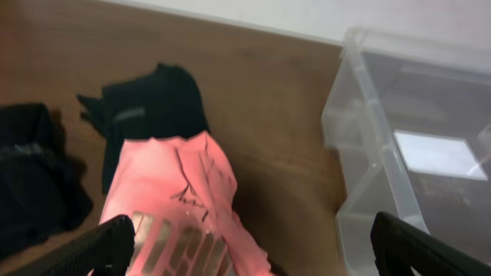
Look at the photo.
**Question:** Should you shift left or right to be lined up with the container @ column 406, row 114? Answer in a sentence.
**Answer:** To reach the container @ column 406, row 114, the hand has to go right.

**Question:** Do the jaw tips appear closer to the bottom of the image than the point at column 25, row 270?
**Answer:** Nope.

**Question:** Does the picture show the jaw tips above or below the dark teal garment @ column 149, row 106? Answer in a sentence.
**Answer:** In the picture, the jaw tips are below the dark teal garment @ column 149, row 106.

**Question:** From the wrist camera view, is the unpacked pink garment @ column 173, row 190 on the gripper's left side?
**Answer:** Yep

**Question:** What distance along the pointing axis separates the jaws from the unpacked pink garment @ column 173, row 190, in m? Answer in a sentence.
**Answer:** The fingertips would draw even with the unpacked pink garment @ column 173, row 190 after a forward move of 0.11 m.

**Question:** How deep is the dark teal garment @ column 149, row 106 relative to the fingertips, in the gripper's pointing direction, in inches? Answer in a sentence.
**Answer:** The along-axis distance from the fingertips to the dark teal garment @ column 149, row 106 works out to 9 in.

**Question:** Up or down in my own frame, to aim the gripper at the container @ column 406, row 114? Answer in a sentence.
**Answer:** In the end effector's frame, pointing straight at the container @ column 406, row 114 requires the gripper to move down.

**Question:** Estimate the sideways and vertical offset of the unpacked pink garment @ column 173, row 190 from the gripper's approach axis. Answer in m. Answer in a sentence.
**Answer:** To center the unpacked pink garment @ column 173, row 190 on the tool axis, the gripper moves 0.07 m left and 0.07 m down.

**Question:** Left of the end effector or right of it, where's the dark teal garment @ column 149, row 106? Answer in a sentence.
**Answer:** From the hand's current position, the dark teal garment @ column 149, row 106 is to the left.

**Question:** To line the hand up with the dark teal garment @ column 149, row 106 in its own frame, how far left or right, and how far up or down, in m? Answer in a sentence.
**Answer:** In the gripper frame, pointing the fingers straight at the dark teal garment @ column 149, row 106 calls for a shift of 0.12 m left and 0.03 m down.

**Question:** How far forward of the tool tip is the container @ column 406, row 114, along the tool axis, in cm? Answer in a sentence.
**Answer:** The forward distance from the fingertips along the approach axis to the container @ column 406, row 114 is 30 cm.

